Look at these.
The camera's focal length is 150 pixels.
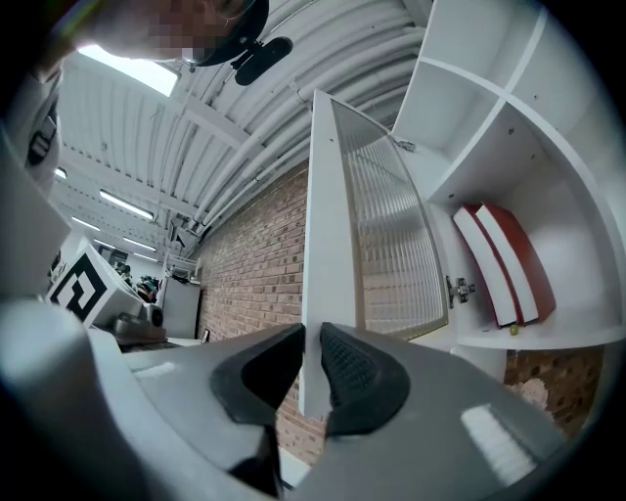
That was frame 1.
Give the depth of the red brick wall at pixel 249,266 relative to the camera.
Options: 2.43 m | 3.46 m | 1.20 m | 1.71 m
1.20 m
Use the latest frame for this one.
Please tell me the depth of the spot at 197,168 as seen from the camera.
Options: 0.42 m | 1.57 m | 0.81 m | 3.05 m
1.57 m
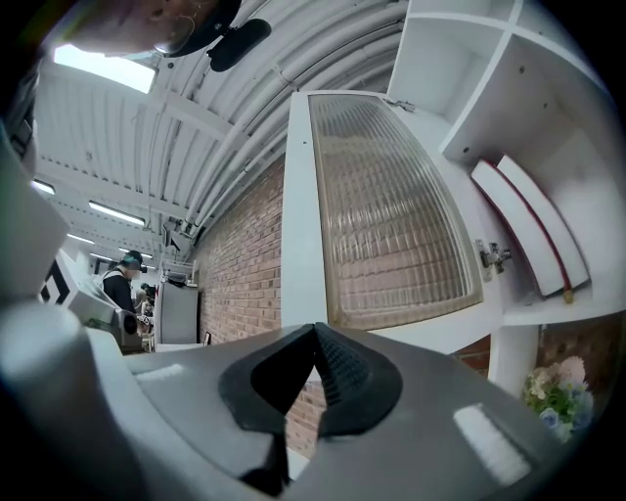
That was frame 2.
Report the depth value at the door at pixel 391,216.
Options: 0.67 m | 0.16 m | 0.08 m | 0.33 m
0.16 m
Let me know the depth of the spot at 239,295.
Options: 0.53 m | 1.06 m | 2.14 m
1.06 m
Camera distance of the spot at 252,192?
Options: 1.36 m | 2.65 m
1.36 m
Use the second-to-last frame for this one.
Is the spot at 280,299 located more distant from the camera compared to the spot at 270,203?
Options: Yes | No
No
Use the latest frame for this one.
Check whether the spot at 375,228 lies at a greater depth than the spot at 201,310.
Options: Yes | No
No
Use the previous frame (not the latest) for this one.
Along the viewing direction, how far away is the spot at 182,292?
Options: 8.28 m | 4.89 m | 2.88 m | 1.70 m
1.70 m
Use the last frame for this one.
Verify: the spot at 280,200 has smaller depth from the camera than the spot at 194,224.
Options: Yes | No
Yes
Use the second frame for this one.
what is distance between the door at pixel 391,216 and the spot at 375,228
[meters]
0.03 m
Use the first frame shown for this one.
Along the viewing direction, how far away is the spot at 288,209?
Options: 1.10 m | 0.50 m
1.10 m
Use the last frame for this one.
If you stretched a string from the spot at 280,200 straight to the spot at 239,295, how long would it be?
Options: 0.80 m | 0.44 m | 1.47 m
0.80 m
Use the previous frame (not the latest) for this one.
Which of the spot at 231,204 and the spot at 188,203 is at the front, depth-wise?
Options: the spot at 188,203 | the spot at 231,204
the spot at 231,204
